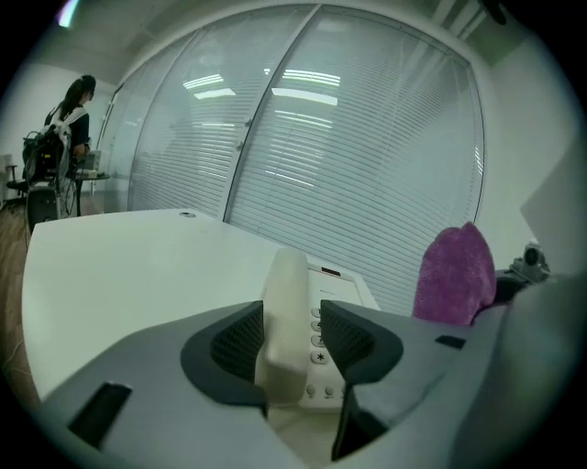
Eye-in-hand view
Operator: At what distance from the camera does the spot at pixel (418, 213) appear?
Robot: 426mm.
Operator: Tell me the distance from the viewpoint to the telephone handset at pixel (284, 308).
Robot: 128mm.
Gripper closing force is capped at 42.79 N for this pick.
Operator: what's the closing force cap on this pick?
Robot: The closing force is capped at 42.79 N.
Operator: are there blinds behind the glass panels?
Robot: Yes, horizontal blinds
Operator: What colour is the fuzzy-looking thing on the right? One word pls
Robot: Purple
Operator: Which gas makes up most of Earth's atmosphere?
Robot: Nitrogen makes up most of Earth's atmosphere.
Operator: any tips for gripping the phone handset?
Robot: Grip mid-handle, gently, and lift slowly
